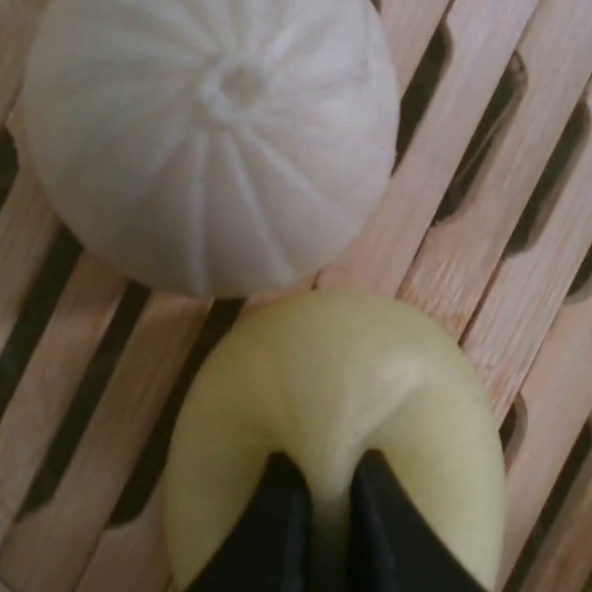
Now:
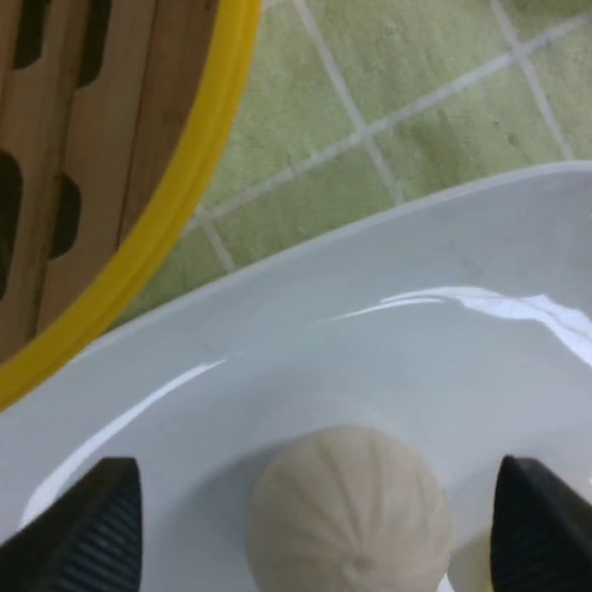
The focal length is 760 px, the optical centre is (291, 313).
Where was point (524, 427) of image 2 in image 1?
out of view
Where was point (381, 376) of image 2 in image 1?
out of view
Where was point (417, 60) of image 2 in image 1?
out of view
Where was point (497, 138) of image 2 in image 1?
out of view
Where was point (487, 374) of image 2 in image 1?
out of view
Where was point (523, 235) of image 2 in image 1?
out of view
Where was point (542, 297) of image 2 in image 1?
out of view
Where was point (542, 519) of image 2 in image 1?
on the gripper
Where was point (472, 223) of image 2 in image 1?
out of view
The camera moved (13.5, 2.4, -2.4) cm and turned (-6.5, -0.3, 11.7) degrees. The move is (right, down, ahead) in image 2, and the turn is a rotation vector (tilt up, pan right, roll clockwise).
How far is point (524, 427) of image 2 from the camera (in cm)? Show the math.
In image 1: out of view, so can't triangulate
Depth by eye ≈ 21.8 cm
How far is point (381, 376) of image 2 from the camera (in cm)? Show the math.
In image 1: out of view, so can't triangulate
Depth by eye ≈ 20.7 cm
